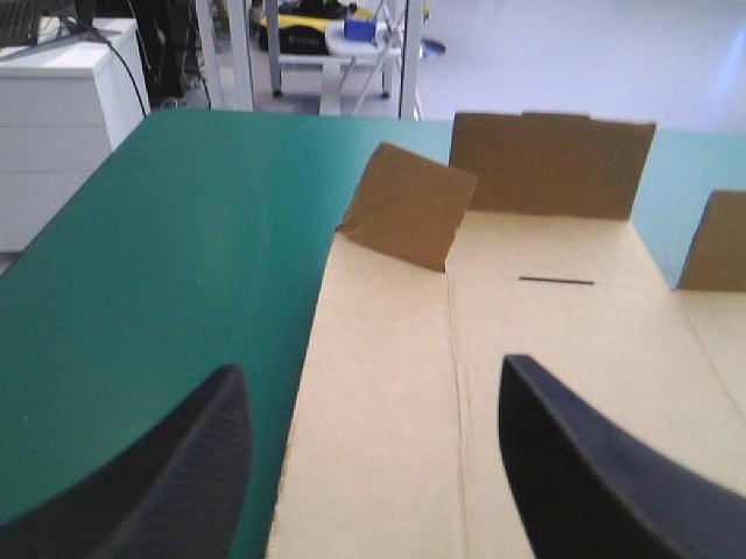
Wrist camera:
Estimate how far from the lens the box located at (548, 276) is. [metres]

0.482 meters

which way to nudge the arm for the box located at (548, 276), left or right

right

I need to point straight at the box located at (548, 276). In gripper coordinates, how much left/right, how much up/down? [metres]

right: 0.152 meters, then down: 0.119 meters

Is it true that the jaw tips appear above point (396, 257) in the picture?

no

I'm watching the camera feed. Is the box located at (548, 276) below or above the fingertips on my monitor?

above

